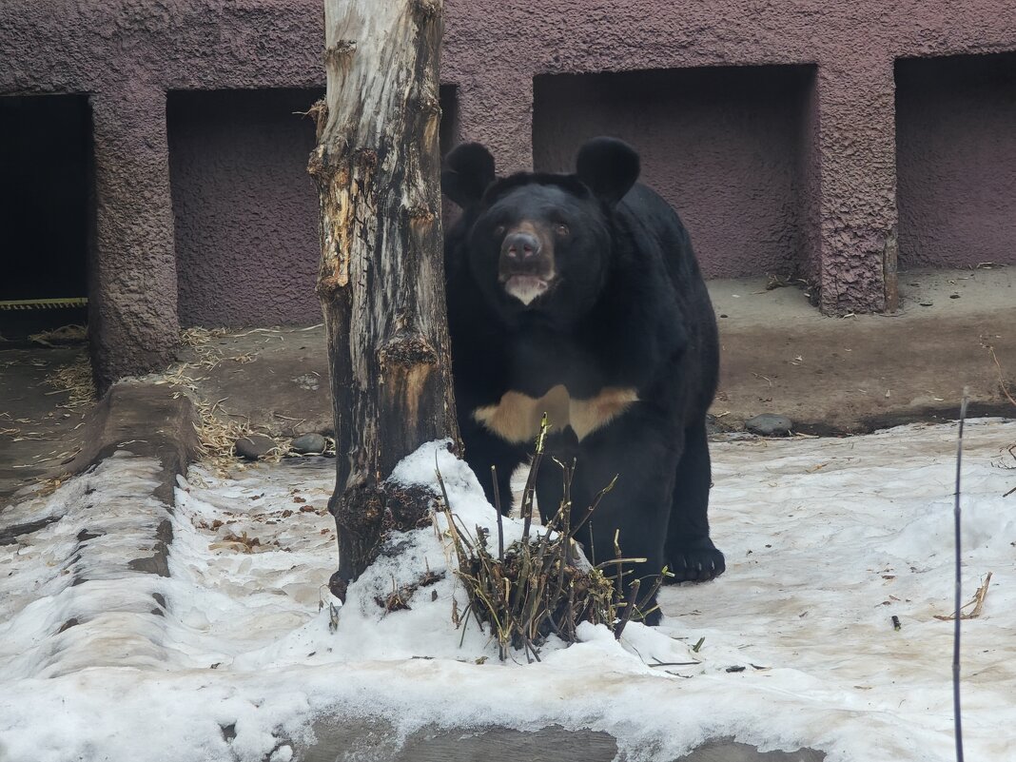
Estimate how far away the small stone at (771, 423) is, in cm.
1434.4
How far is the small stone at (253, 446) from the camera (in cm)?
1371.1
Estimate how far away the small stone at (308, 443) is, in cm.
1394.5
